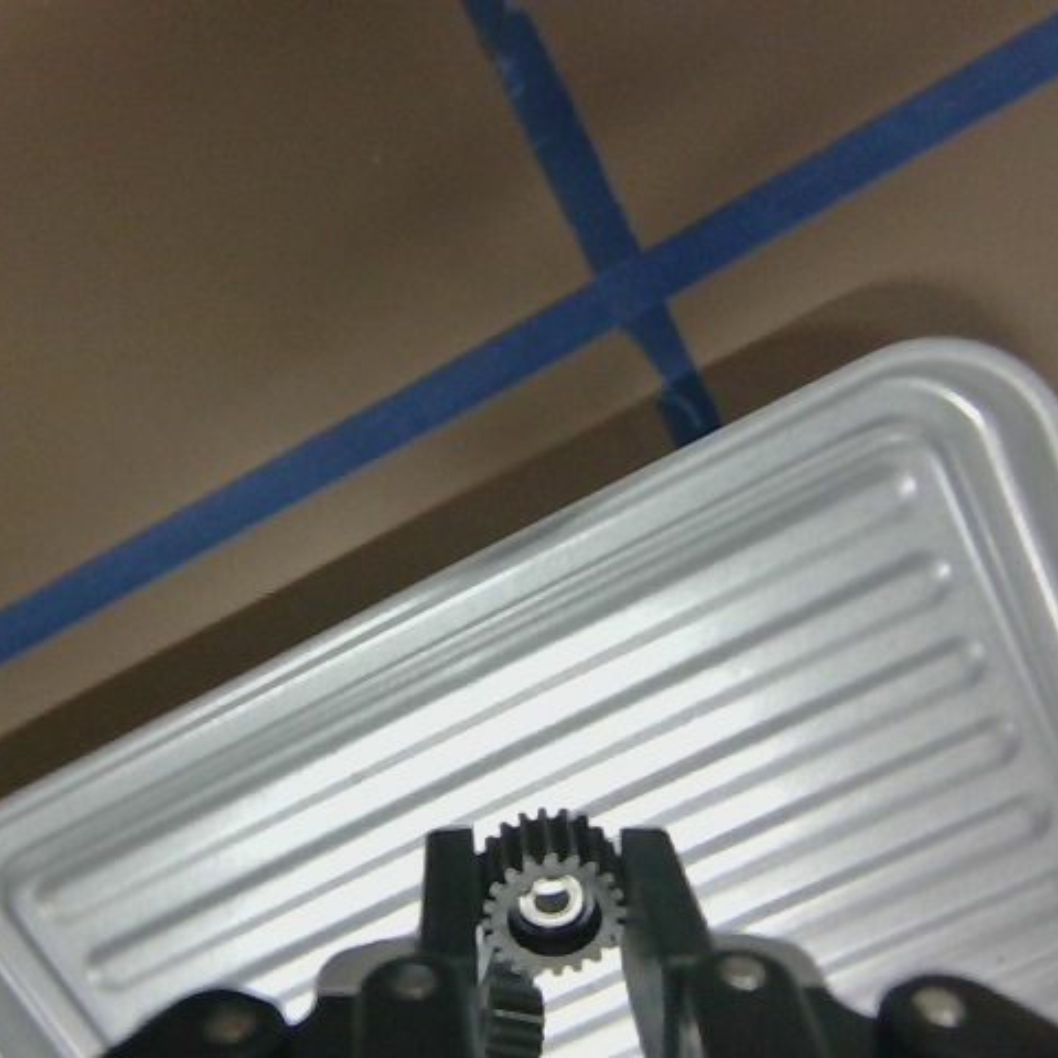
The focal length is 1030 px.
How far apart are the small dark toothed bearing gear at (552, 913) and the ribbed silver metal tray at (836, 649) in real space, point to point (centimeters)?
My estimate is 9.5 cm.
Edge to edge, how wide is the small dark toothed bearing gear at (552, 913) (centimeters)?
1.8 cm wide.
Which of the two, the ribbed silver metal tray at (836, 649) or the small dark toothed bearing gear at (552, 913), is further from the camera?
The ribbed silver metal tray is more distant.
